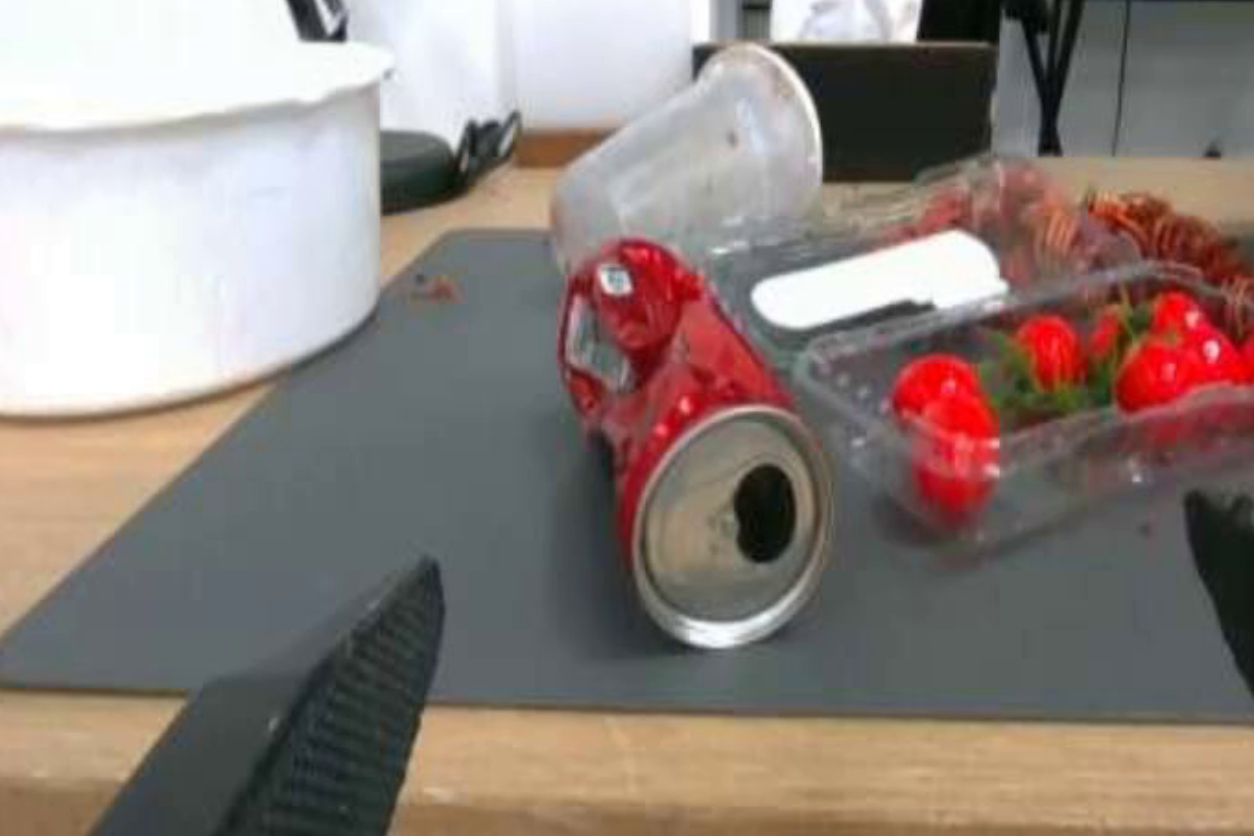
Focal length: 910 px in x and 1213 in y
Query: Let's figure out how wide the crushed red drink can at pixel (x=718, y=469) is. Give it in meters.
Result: 0.046 m
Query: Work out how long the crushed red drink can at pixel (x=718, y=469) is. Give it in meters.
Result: 0.132 m
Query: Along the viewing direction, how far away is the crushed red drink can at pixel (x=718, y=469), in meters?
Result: 0.223 m
